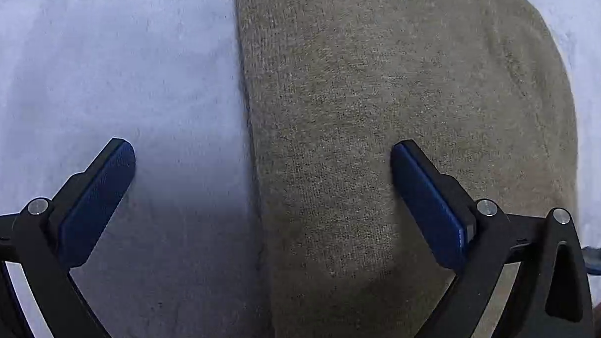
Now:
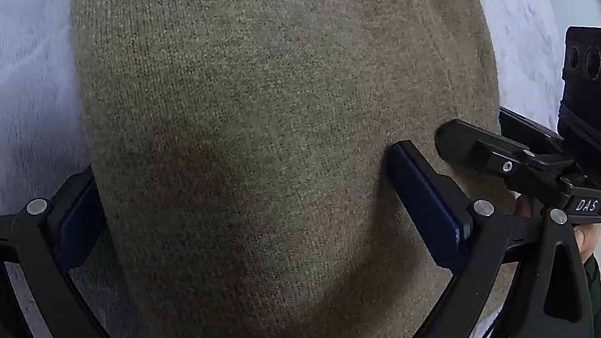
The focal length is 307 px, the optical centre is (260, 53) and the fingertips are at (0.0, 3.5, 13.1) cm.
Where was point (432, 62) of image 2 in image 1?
[523, 108]
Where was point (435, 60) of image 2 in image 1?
[527, 106]
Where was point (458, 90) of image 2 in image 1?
[547, 130]
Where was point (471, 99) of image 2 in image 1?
[558, 139]
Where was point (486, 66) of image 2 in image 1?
[569, 111]
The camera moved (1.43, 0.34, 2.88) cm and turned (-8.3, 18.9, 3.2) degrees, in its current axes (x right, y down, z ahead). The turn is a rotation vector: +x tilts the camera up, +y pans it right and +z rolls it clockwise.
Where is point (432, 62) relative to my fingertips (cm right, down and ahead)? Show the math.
Match in image 1: (523, 108)
Lens distortion: too large to triangulate
Depth by eye ≈ 12.2 cm
Right of the camera ≈ 7.7 cm
Down from the camera ≈ 0.4 cm
From the fingertips = (right, down, depth) − fingertips = (7.7, 0.4, 12.2) − (0.0, 3.5, 13.1) = (7.7, -3.1, -0.9) cm
Between the fingers? no
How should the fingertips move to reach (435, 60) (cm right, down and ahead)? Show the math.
Match in image 1: (527, 106)
Lens distortion: too large to triangulate
Depth by eye ≈ 12.3 cm
Right of the camera ≈ 8.0 cm
Down from the camera ≈ 0.3 cm
From the fingertips = (right, down, depth) − fingertips = (8.0, 0.3, 12.3) − (0.0, 3.5, 13.1) = (8.0, -3.2, -0.8) cm
Between the fingers? no
